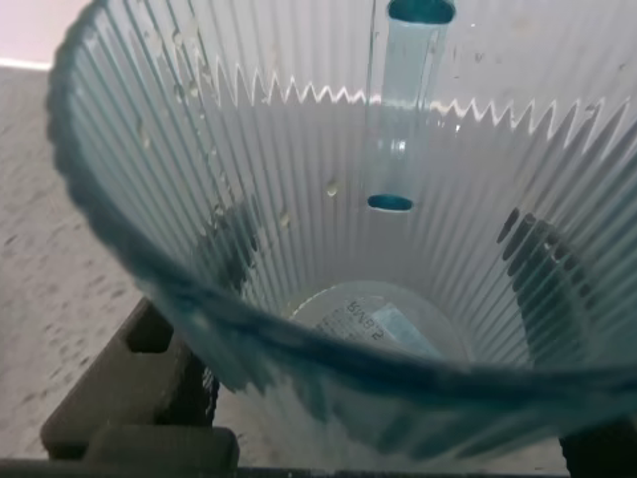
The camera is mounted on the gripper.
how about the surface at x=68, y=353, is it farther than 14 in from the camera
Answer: no
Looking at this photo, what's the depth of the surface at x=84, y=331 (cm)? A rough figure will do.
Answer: 18 cm
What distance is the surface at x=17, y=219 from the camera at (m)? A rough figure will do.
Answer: 0.21 m
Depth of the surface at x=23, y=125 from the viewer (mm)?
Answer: 250 mm
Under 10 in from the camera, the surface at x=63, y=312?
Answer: yes
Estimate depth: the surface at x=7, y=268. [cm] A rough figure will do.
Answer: 20 cm
